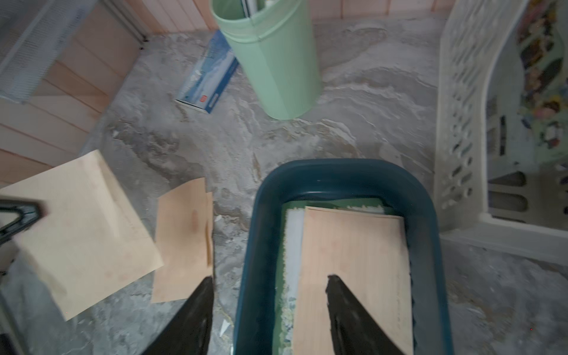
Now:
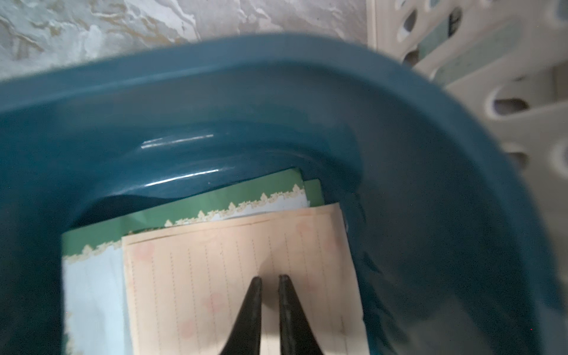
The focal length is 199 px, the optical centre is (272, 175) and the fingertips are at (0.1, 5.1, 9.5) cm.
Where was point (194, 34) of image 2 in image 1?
[354, 143]
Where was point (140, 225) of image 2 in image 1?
[312, 204]
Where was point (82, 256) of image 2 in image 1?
[293, 210]
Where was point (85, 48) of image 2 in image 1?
[311, 142]
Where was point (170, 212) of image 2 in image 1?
[324, 203]
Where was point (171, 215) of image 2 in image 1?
[324, 204]
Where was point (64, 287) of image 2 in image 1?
[286, 218]
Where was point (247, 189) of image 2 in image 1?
[357, 201]
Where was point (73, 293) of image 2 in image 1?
[289, 220]
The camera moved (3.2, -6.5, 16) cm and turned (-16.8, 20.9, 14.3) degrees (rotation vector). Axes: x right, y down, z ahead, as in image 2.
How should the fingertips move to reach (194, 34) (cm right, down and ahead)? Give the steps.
Match in image 1: (354, 143)
Lens distortion: small
Without the rotation = (354, 143) rotated by (16.8, -20.9, -14.3) degrees = (264, 72)
Parallax in x = 264 - 194 = 70 px
Pixels from centre = 264 - 272 = -8 px
Depth = (focal length * move right - pixels from centre * move ahead) / parallax = (199 * 3.2 - (-8) * 16) / 70 = (636.8 - (-128)) / 70 = 764.8 / 70 = 10.9 cm
Right of the camera: about -4.3 cm
Down from the camera: about -7.2 cm
Offset = (right, down, depth) - fingertips = (-4.3, -7.2, 10.9) - (0.1, 5.1, 9.5) = (-4.4, -12.3, 1.4) cm
Would the fingertips close on that exact spot? no
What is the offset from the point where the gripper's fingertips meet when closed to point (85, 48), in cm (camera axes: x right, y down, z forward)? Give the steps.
Match in image 1: (311, 142)
Lens distortion: small
Without the rotation = (311, 142) rotated by (16.8, -20.9, -14.3) degrees = (220, 76)
Parallax in x = 220 - 85 = 135 px
Pixels from centre = 220 - 272 = -52 px
Depth = (focal length * move right - pixels from centre * move ahead) / parallax = (199 * 3.2 - (-52) * 16) / 135 = (636.8 - (-832)) / 135 = 1468.8 / 135 = 10.9 cm
Right of the camera: about -10.3 cm
Down from the camera: about -6.5 cm
Offset = (right, down, depth) - fingertips = (-10.3, -6.5, 10.9) - (0.1, 5.1, 9.5) = (-10.4, -11.6, 1.4) cm
Would the fingertips close on that exact spot? no
